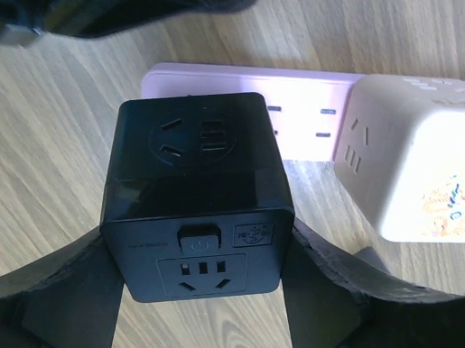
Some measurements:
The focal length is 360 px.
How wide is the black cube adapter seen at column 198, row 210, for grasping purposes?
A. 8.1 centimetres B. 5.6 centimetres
B. 5.6 centimetres
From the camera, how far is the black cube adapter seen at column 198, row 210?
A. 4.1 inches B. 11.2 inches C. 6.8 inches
A. 4.1 inches
